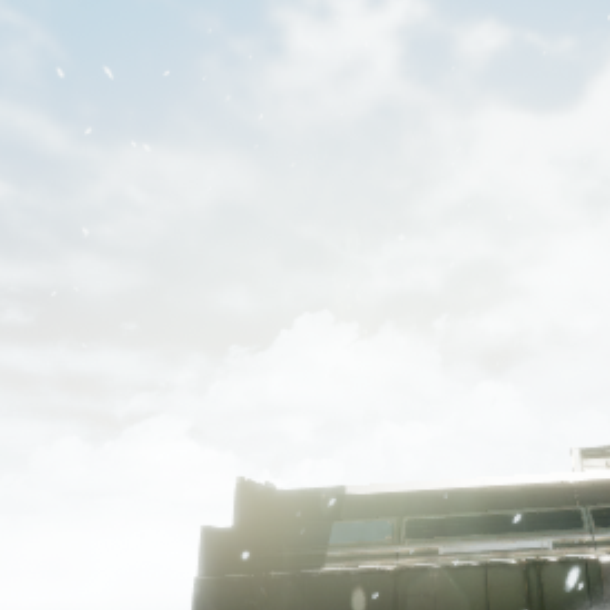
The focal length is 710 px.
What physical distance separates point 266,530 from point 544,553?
5419mm

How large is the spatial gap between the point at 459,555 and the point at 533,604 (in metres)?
1.56

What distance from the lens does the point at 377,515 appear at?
14935mm

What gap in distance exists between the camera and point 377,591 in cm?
1237

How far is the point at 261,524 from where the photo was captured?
1545cm

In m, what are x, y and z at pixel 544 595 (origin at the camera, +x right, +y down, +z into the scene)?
(4.18, 5.14, 11.59)

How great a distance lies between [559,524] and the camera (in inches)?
703

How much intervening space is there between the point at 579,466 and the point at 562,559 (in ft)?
20.8

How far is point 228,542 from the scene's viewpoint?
14.2 meters

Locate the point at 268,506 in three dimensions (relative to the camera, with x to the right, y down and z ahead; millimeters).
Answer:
(-616, 4599, 16112)

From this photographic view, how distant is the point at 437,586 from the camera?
12122mm

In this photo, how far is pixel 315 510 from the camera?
15.6 meters

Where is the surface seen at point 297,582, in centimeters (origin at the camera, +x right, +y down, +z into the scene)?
(0, 503, 1278)

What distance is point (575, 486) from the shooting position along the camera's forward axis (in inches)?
573

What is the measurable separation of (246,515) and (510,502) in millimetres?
5734

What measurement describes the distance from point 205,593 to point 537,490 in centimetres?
696

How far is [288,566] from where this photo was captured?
13268 mm

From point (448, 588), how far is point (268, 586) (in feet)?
10.5
